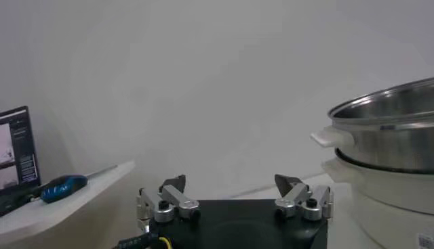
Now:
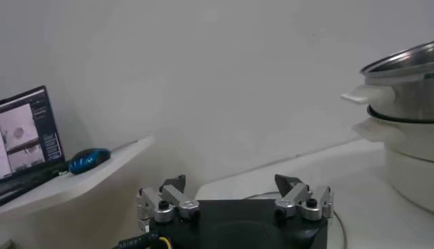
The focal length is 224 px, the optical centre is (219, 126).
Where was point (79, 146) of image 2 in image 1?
[57, 169]
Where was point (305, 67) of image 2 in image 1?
[284, 101]
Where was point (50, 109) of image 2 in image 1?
[30, 130]
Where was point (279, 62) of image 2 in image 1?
[260, 95]
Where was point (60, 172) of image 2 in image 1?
[32, 198]
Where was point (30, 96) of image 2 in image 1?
[10, 116]
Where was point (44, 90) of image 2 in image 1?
[26, 110]
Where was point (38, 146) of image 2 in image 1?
[13, 167]
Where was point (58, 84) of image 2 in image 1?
[42, 104]
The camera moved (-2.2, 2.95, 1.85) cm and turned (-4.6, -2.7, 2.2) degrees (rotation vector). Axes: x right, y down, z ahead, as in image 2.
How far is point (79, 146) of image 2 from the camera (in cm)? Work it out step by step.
Same point in image 1: (57, 169)
Lens distortion: small
Corrected for the turn = (57, 169) rotated by (4.6, 2.7, -2.2) degrees = (76, 155)
Disparity in y = 155 - 146 = 9 px, too small to triangulate
Depth by eye ~ 73.9 cm
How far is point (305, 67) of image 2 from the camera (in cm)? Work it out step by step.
Same point in image 1: (284, 101)
Lens distortion: small
Corrected for the turn = (284, 101) rotated by (4.6, 2.7, -2.2) degrees = (295, 79)
Disparity in y = 79 - 67 = 12 px
Pixels from centre = 79 - 126 = -47 px
Depth = (focal length * move down - pixels from centre * move ahead) / disparity = (224 * 2.95 - (-47) * 1.85) / 12 = (660.8 - (-86.95)) / 12 = 747.75 / 12 = 62.3 cm
